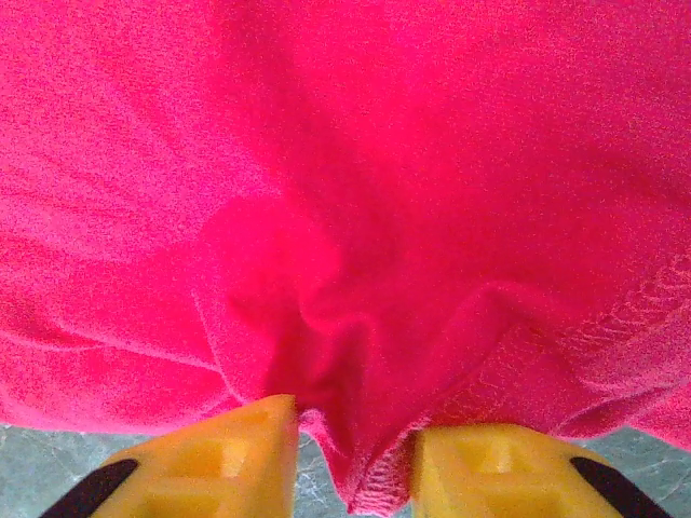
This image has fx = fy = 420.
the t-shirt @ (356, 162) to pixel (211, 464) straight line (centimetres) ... 6.4
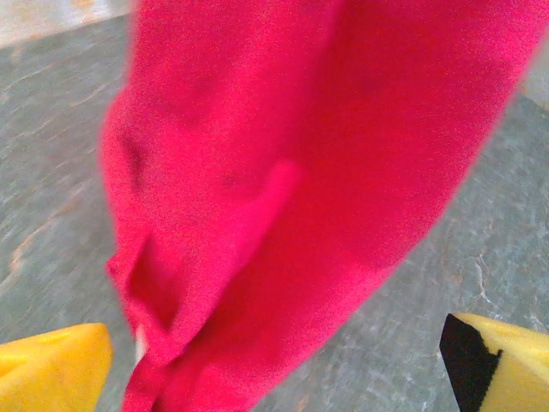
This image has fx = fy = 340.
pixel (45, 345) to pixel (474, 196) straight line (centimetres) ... 42.3
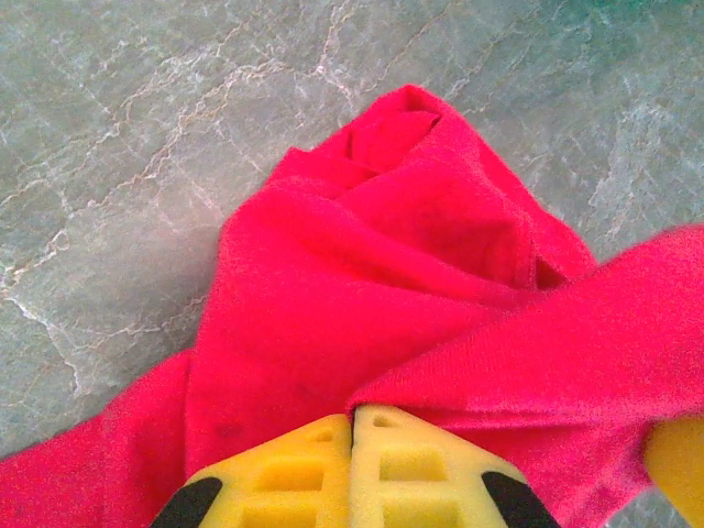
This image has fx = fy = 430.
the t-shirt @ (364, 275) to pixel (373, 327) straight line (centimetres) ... 2.2
